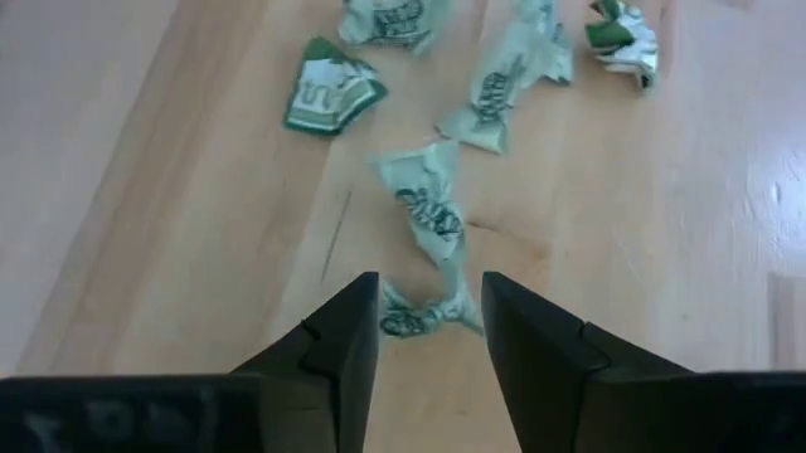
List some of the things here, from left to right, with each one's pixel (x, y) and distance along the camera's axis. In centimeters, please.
- light green candy wrapper: [333, 88], 14.9 cm
- light green candy wrapper: [421, 180], 13.2 cm
- light green candy wrapper: [534, 45], 14.3 cm
- light green candy wrapper: [624, 42], 16.1 cm

